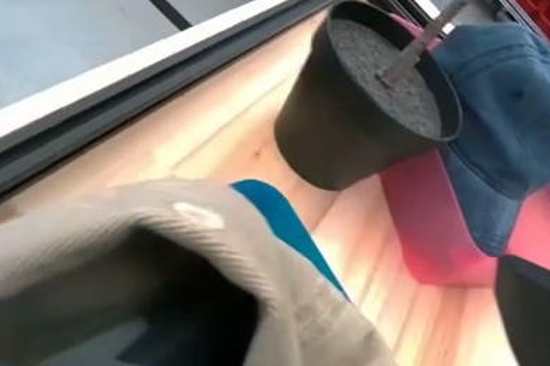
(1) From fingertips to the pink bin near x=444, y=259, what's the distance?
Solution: ~24.0 centimetres.
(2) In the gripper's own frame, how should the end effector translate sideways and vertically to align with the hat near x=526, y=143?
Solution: 14.1 centimetres to the right / 2.7 centimetres down.
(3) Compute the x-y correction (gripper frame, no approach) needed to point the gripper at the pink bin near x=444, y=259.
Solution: 6.8 centimetres to the right / 10.1 centimetres down.
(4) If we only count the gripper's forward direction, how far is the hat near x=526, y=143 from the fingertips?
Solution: ~26.5 centimetres.
